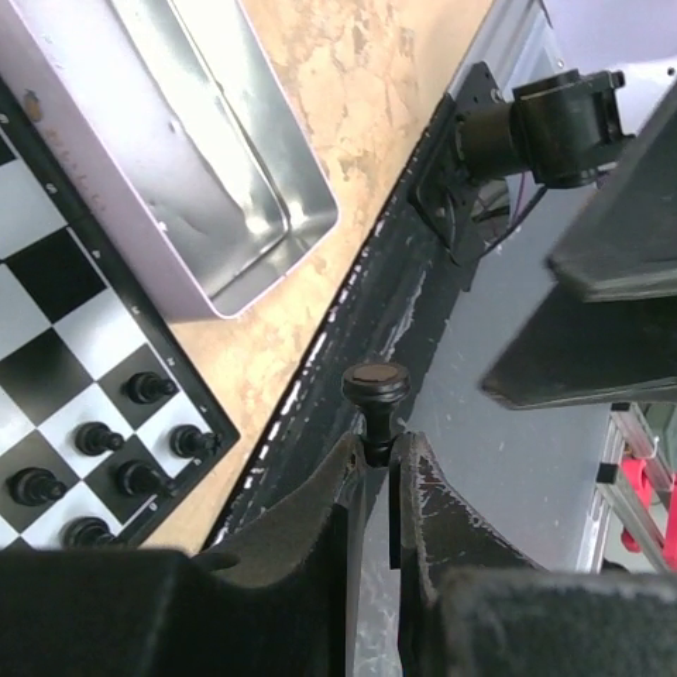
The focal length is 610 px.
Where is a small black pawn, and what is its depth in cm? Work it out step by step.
Pixel: (148, 387)
Edges: (126, 388), (177, 388)
Apparent size = 177 - 126 = 51 px
Physical size ≈ 2.3 cm
Distance = focal length × physical size / apparent size = 610 × 2.3 / 51 = 27.5 cm
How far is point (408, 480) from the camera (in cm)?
10.9
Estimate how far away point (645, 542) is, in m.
0.907
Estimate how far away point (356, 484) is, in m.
0.110
